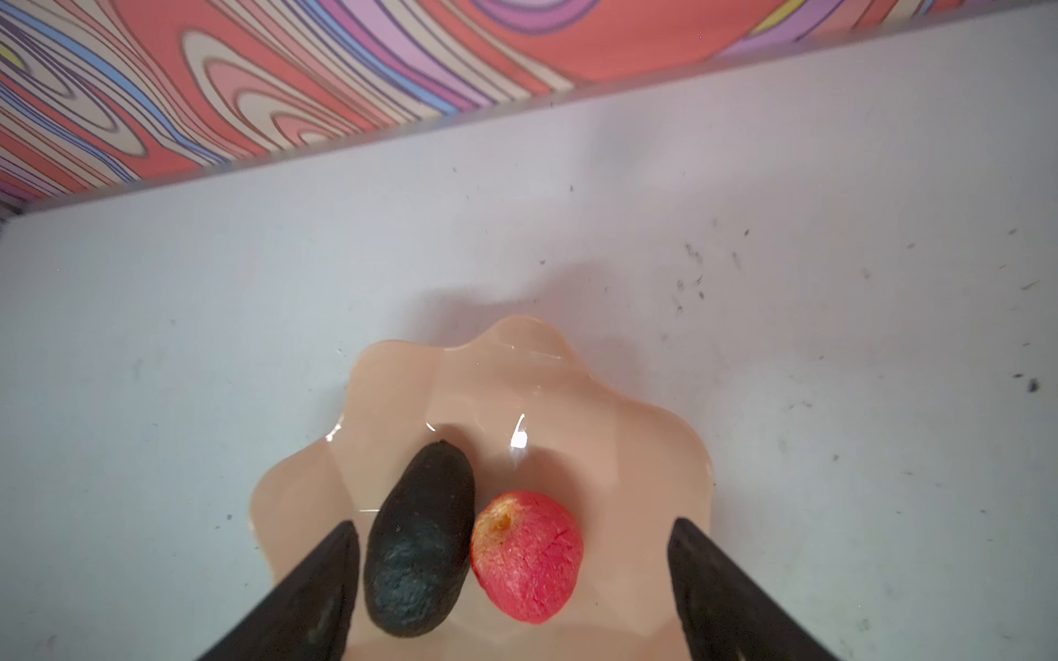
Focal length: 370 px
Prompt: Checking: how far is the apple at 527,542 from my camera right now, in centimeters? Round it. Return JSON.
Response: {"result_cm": 18}

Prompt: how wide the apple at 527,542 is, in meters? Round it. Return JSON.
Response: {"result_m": 0.06}

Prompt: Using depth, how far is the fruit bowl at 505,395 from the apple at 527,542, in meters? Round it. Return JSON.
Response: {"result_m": 0.08}

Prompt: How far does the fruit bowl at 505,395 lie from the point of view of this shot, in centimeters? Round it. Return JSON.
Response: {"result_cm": 23}

